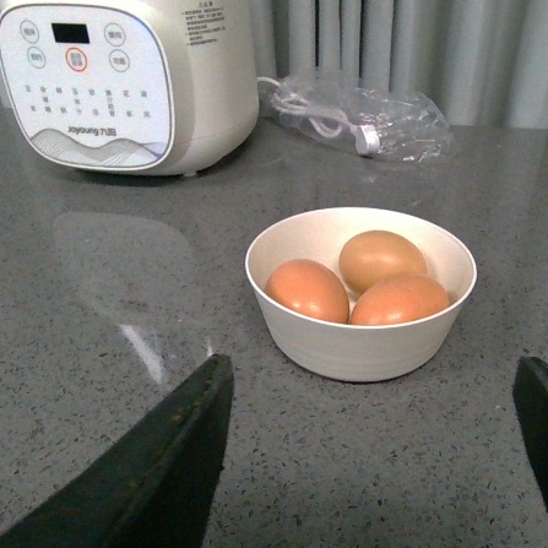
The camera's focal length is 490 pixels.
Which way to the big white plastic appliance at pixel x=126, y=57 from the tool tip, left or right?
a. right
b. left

b

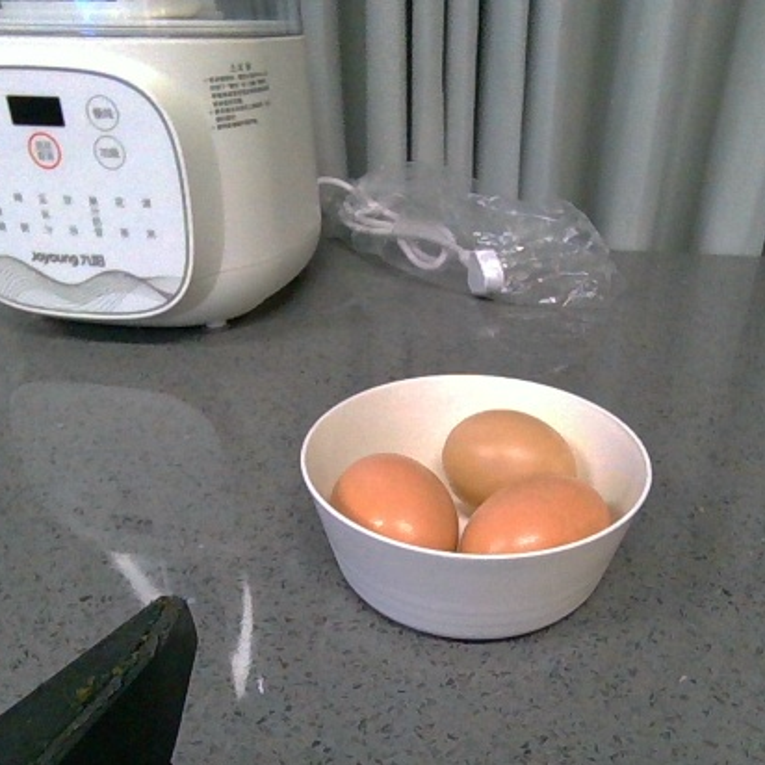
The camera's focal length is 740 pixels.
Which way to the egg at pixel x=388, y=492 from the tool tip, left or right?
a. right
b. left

b

